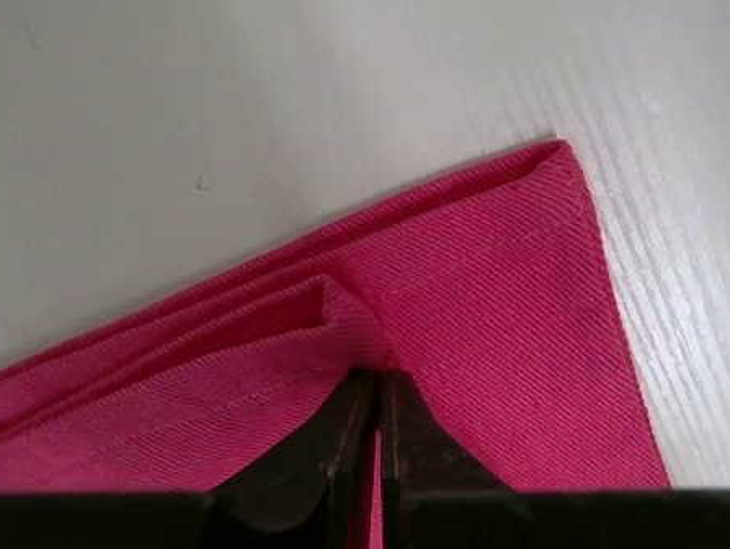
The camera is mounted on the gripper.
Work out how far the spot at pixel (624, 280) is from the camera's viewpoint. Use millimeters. Around 152 millimeters.
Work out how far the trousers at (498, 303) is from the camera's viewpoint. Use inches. Around 6.0 inches.
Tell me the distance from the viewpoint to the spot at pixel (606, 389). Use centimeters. Around 15.7 centimeters.
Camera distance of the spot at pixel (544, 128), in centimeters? Around 14.3 centimeters.
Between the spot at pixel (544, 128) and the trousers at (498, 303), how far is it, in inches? Around 1.6 inches.
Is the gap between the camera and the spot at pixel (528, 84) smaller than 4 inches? No.
